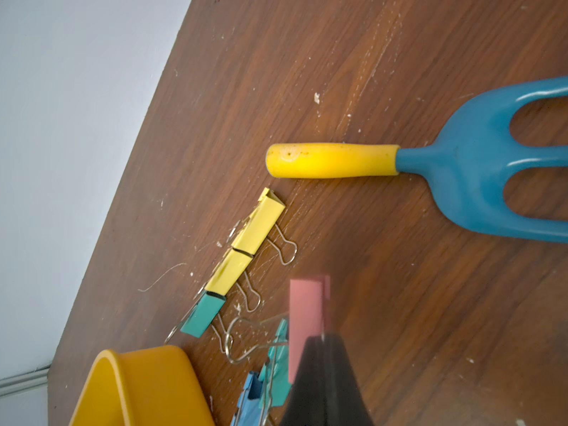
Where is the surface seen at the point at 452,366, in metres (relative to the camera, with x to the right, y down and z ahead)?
(0.087, 0.074, 0.113)

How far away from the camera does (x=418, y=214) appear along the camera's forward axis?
0.135m

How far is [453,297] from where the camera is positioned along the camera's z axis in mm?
117

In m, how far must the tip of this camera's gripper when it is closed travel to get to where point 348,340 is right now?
0.072

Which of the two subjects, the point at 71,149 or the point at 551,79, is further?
the point at 71,149

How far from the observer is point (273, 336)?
196 millimetres

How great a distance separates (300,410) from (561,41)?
0.607ft

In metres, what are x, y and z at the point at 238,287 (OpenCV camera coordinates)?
(-0.041, 0.065, 0.230)

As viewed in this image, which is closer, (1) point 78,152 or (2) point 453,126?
(2) point 453,126

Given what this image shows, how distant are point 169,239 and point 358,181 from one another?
0.919 ft

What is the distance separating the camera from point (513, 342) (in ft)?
0.324

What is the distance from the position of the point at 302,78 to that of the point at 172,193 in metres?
0.245

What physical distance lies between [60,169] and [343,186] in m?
0.542

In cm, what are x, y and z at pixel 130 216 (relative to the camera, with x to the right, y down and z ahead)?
(-26.9, 0.6, 46.1)

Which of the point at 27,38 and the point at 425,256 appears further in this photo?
the point at 27,38

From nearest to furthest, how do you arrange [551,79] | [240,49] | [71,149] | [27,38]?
[551,79] < [240,49] < [27,38] < [71,149]

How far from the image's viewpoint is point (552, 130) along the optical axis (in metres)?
0.097

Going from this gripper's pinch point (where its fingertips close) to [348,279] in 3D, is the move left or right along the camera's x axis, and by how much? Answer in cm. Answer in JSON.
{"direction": "right", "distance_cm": 3.3}

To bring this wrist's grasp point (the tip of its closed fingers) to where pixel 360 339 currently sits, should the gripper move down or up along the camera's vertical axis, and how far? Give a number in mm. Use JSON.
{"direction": "down", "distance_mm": 24}

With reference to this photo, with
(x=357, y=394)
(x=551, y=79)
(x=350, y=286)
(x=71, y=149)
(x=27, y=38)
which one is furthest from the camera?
(x=71, y=149)

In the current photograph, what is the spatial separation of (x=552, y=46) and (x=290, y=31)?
20.8cm

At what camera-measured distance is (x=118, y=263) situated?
0.469m

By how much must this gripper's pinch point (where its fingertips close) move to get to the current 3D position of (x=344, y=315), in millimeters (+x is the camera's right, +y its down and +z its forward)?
(30, 13, 63)

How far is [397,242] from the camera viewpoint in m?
0.141

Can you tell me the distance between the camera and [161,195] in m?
0.389

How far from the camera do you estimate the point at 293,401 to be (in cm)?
6.4

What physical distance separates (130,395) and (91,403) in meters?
0.133
